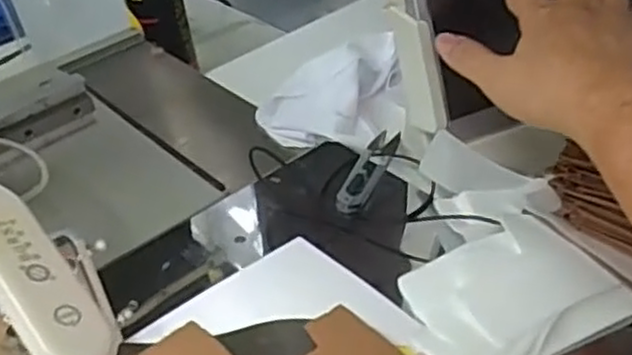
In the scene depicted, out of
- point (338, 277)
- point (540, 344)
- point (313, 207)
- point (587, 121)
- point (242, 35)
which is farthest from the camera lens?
point (242, 35)

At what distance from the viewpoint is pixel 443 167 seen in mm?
516

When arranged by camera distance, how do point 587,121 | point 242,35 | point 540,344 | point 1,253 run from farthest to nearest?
point 242,35, point 540,344, point 587,121, point 1,253

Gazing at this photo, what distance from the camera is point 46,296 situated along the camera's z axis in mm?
263

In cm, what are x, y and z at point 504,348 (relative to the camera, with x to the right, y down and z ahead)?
(10.4, 9.4, 40.6)

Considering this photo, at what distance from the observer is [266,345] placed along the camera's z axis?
0.433m

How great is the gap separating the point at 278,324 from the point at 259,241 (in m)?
0.076

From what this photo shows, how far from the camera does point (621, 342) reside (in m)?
0.497

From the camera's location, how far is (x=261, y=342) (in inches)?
17.17

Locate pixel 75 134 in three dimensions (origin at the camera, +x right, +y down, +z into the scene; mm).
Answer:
(-197, -35, 613)

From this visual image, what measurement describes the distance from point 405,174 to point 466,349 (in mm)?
178

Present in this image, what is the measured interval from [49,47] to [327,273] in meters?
0.629

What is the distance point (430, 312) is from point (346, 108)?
0.760 ft

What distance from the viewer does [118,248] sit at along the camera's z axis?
51.5cm

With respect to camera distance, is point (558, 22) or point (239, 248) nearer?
point (558, 22)

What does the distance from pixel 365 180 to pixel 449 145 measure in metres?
0.067

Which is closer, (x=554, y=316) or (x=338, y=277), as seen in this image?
(x=554, y=316)

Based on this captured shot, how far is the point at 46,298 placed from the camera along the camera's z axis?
0.262m

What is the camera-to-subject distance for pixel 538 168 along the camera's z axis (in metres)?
0.513

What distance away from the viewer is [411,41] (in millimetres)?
497

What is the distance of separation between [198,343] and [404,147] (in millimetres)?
232

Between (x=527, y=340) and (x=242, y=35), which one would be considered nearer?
(x=527, y=340)

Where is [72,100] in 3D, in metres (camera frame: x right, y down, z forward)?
(-0.189, -0.060, 0.579)
